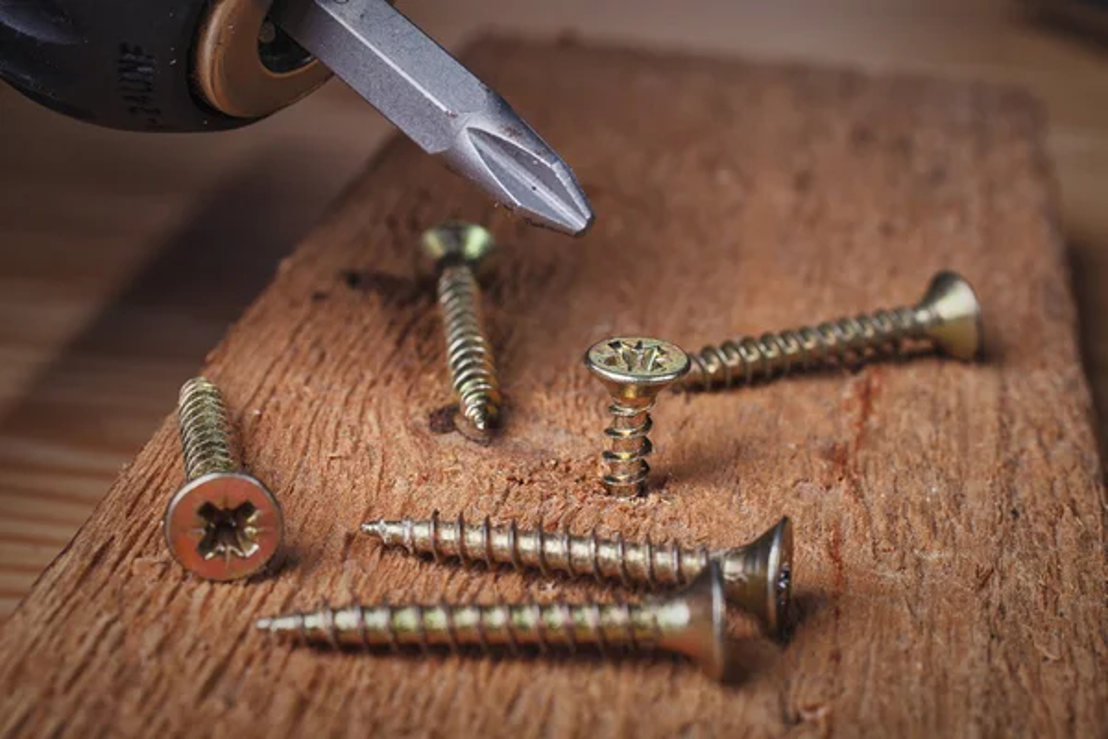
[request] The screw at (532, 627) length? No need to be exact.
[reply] 1in
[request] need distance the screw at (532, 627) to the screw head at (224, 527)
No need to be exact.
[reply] 1in
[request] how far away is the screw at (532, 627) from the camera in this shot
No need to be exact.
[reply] 5in
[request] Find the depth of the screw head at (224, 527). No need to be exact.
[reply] 6in
